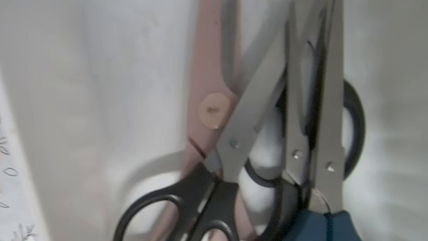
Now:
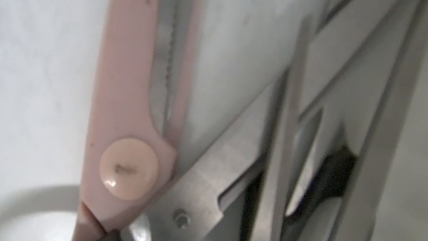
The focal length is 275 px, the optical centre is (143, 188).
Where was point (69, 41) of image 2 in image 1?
[170, 54]
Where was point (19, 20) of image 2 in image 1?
[145, 50]
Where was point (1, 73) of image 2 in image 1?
[135, 79]
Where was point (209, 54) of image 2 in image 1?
[245, 43]
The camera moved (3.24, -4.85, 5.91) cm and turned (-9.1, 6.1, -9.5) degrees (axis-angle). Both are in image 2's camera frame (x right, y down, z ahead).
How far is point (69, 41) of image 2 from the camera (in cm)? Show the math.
In image 1: (170, 54)
Lens distortion: small, but non-square pixels can throw off triangulation
Estimated depth ≈ 7.4 cm
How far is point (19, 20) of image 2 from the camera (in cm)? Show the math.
In image 1: (145, 50)
Lens distortion: small, but non-square pixels can throw off triangulation
Estimated depth ≈ 7.3 cm
